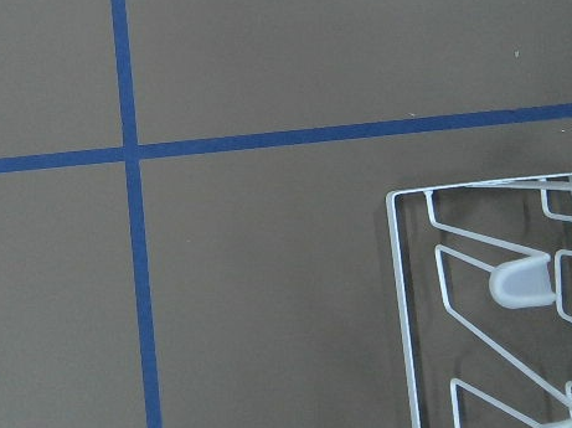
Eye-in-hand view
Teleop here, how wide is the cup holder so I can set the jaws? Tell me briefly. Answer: The cup holder has a width of 26 mm.
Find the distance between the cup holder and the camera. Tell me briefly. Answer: The cup holder appears at a camera distance of 239 mm.
